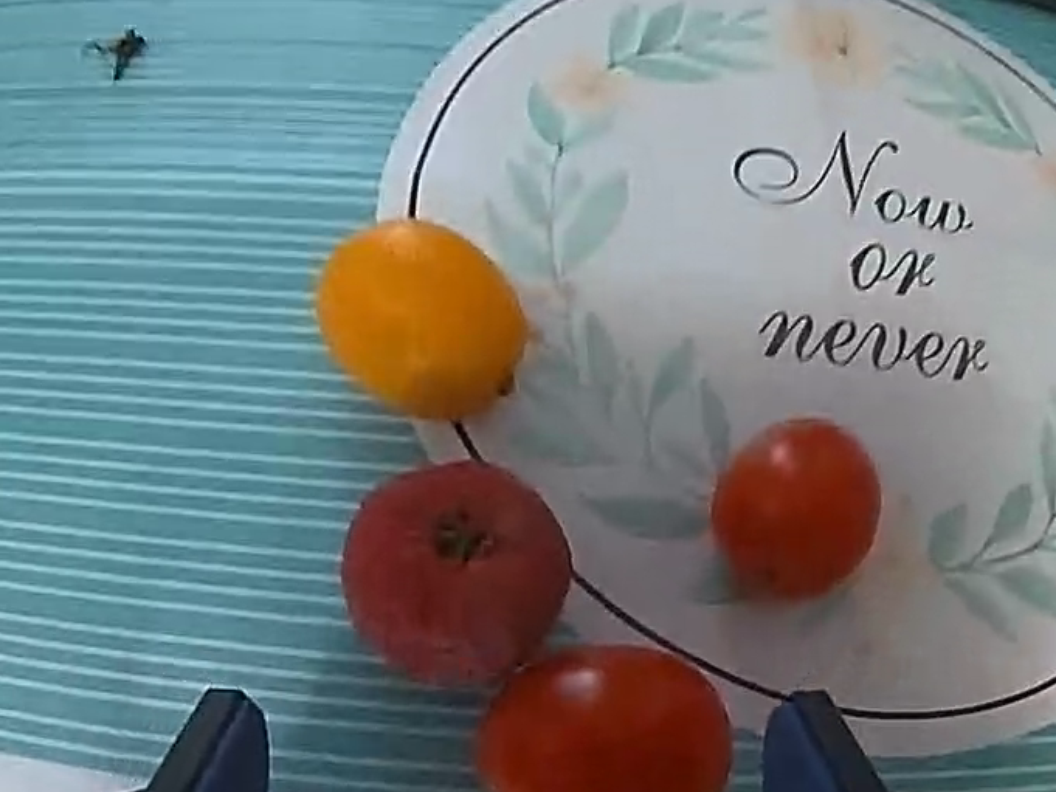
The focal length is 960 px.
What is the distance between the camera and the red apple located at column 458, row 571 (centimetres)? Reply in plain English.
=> The z-distance from the camera to the red apple located at column 458, row 571 is 13.0 cm.
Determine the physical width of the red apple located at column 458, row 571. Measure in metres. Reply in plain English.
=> A grasp on the red apple located at column 458, row 571 requires a jaw opening of about 0.032 m.
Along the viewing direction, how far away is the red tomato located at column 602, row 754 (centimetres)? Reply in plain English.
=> In this image, the depth of the red tomato located at column 602, row 754 is roughly 12.3 cm.
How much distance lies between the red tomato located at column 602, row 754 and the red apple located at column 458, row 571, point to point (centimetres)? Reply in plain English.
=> The actual distance between the red tomato located at column 602, row 754 and the red apple located at column 458, row 571 is close to 3.2 cm.
